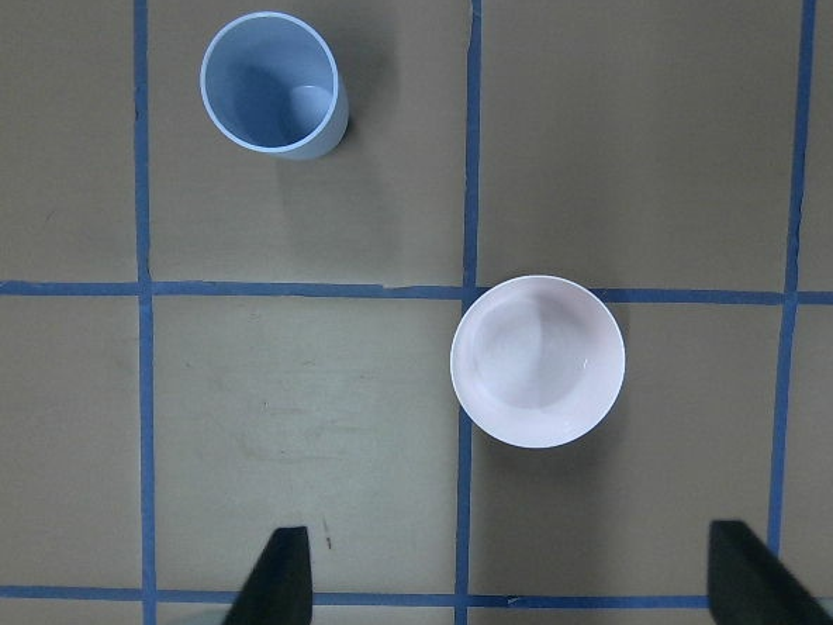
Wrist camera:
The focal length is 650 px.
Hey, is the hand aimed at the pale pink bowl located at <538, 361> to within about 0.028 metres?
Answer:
Nope.
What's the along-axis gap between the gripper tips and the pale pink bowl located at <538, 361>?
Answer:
33.4 centimetres.
